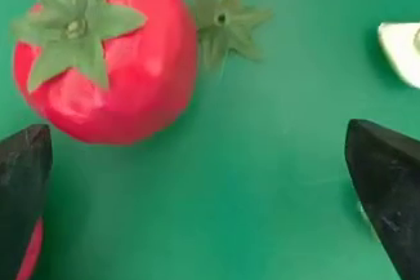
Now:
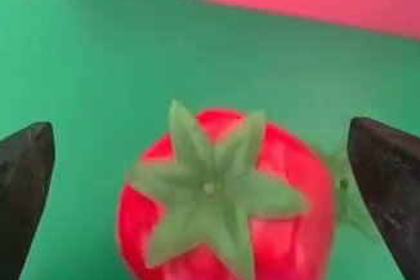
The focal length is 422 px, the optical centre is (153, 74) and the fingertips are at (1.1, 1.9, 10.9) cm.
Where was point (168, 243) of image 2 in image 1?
[43, 72]
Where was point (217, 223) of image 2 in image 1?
[80, 50]
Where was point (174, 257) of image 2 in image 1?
[48, 80]
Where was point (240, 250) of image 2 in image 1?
[96, 65]
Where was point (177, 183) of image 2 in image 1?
[46, 27]
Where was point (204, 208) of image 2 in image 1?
[70, 42]
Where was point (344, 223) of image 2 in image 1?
[226, 55]
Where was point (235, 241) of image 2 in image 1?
[92, 59]
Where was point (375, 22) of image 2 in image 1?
out of view
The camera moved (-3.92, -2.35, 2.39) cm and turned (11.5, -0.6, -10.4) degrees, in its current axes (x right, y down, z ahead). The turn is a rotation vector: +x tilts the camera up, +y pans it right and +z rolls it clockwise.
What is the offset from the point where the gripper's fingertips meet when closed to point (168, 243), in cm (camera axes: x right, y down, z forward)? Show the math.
In image 1: (43, 72)
Lens distortion: small
With the camera's turn undone = (43, 72) rotated by (-11.5, 0.6, 10.4) degrees = (41, 137)
Parallax in x = 41 - 168 = -127 px
Pixels from centre = 41 - 153 = -112 px
Depth = (focal length × move right - pixels from centre × move ahead) / parallax = (422 × (-3.92) - (-112) × 2.39) / (-127) = (-1654.24 - (-267.68)) / (-127) = -1386.56 / (-127) = 10.9 cm
Right of the camera = (x - centre x) × depth / focal length = (168 - 153) × 10.9 / 422 = 0.4 cm
Down from the camera = (y - centre y) × depth / focal length = (243 - 74) × 10.9 / 422 = 4.4 cm
Offset = (right, down, depth) - fingertips = (0.4, 4.4, 10.9) - (1.1, 1.9, 10.9) = (-0.7, 2.5, 0.0) cm
Between the fingers? no
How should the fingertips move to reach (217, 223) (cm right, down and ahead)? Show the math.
In image 1: (80, 50)
Lens distortion: small
With the camera's turn undone = (80, 50) rotated by (-11.5, 0.6, 10.4) degrees = (82, 122)
Parallax in x = 82 - 217 = -135 px
Pixels from centre = 82 - 153 = -71 px
Depth = (focal length × move right - pixels from centre × move ahead) / parallax = (422 × (-3.92) - (-71) × 2.39) / (-135) = (-1654.24 - (-169.69)) / (-135) = -1484.55 / (-135) = 11.0 cm
Right of the camera = (x - centre x) × depth / focal length = (217 - 153) × 11.0 / 422 = 1.7 cm
Down from the camera = (y - centre y) × depth / focal length = (223 - 74) × 11.0 / 422 = 3.9 cm
Offset = (right, down, depth) - fingertips = (1.7, 3.9, 11.0) - (1.1, 1.9, 10.9) = (0.6, 2.0, 0.1) cm
Between the fingers? no
